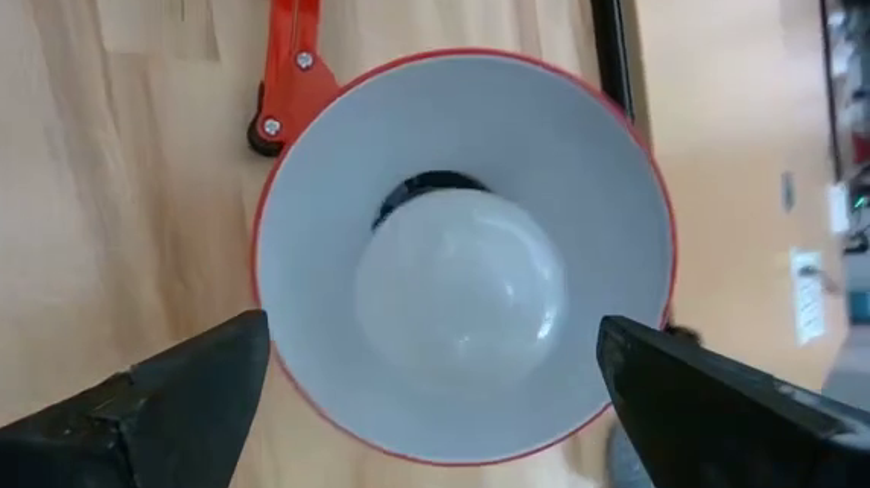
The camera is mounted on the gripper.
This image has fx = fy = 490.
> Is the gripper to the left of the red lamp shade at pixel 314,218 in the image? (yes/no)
No.
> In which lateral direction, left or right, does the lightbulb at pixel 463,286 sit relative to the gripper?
Right.
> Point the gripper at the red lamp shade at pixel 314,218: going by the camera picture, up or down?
Up.
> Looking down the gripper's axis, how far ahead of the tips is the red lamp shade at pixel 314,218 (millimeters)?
53 mm.
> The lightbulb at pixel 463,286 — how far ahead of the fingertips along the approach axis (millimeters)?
40 mm.
